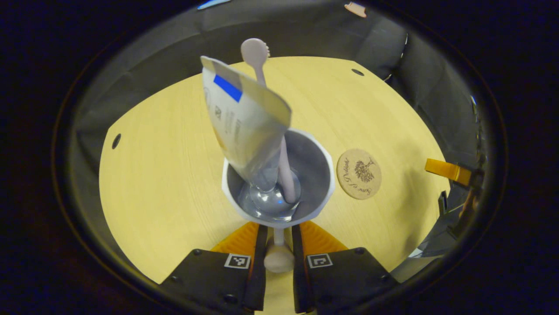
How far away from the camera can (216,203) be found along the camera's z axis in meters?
0.176

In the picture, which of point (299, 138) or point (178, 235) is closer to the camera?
point (299, 138)

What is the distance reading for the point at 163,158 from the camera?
20.1 centimetres

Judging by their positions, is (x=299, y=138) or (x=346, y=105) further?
(x=346, y=105)

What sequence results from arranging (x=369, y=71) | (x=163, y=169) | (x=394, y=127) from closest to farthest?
(x=163, y=169)
(x=394, y=127)
(x=369, y=71)

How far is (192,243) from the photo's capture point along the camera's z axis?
0.141m

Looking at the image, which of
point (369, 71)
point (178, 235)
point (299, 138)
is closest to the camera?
point (299, 138)

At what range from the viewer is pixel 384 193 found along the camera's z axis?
0.189 meters

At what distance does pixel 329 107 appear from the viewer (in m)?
0.273

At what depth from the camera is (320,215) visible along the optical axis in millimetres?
172

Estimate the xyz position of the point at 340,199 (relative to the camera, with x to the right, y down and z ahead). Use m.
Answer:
(0.090, 0.068, 0.184)

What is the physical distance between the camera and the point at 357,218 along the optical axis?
0.169m

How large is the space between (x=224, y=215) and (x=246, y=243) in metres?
0.097

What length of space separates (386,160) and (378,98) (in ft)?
0.910

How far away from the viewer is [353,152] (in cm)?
22.1

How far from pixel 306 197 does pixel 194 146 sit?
0.211m

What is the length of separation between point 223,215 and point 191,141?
16.2 centimetres

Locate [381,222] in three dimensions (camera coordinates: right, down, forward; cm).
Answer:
(17.2, 12.2, 16.3)

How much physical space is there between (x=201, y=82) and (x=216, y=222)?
1.386 feet

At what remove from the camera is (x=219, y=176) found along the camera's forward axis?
0.639 feet

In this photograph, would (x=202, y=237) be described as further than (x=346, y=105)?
No

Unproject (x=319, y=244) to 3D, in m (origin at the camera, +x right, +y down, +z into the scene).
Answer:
(0.031, 0.075, 0.084)

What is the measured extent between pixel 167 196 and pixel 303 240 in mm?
225
